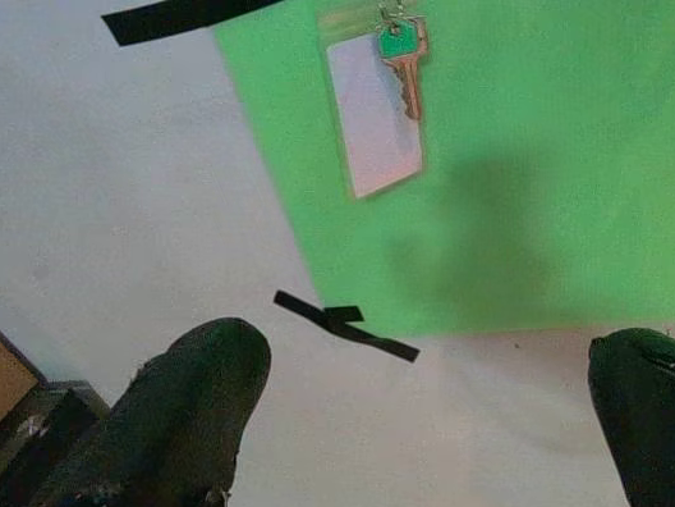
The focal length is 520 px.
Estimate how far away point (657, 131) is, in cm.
28.0
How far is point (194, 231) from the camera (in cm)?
38.4
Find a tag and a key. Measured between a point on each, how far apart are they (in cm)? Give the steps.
Tag: pixel (382, 140), depth ~ 27.6 cm
Key: pixel (403, 39), depth ~ 25.2 cm
Gap across the image ~ 4.3 cm
Depth gap = 27.6 - 25.2 = 2.4 cm
Total distance = sqrt(gap across the image**2 + depth gap**2) = sqrt(4.3**2 + 2.4**2) = 4.9 cm
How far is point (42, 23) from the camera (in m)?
0.298
